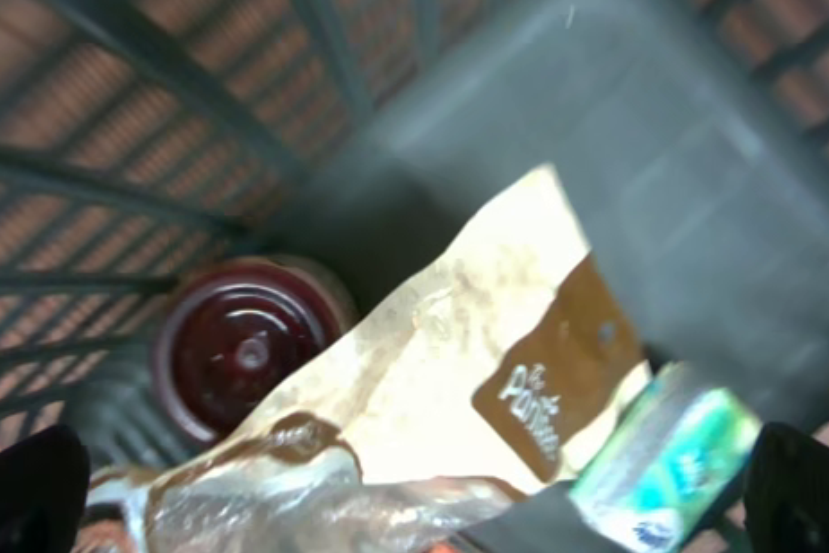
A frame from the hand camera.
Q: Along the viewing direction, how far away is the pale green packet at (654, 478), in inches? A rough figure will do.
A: 9 in.
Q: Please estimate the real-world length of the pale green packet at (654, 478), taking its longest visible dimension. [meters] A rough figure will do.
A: 0.08 m.
